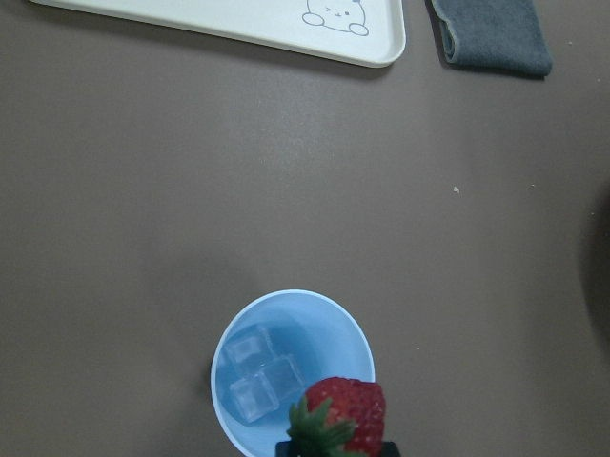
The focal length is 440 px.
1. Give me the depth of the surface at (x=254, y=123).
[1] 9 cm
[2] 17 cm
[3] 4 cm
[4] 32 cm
4
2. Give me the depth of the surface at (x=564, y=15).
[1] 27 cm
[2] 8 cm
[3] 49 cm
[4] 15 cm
3
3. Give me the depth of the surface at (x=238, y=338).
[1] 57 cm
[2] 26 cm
2
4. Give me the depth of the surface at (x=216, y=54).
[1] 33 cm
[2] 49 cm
1
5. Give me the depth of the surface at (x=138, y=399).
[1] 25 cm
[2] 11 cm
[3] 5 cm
1
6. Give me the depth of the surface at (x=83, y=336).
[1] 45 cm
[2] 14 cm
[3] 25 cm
3
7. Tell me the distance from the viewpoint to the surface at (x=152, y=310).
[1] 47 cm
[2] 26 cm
2
